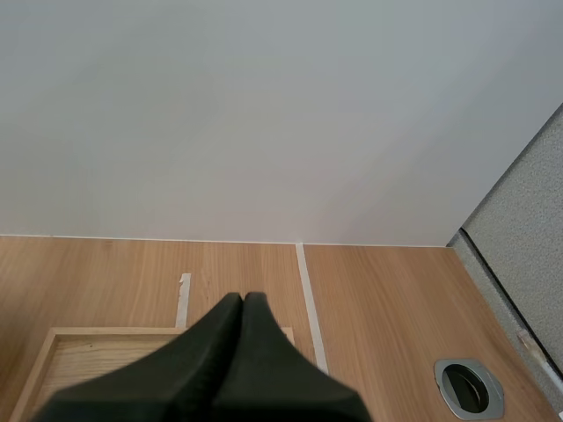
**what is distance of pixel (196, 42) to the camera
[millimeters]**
302 millimeters

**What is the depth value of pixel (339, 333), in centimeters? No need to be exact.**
43 centimeters

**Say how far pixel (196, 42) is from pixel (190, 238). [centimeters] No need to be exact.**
28 centimeters

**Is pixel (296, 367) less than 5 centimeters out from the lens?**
Nope

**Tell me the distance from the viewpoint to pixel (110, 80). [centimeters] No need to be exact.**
32 centimeters

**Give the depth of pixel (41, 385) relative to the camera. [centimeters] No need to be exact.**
33 centimeters

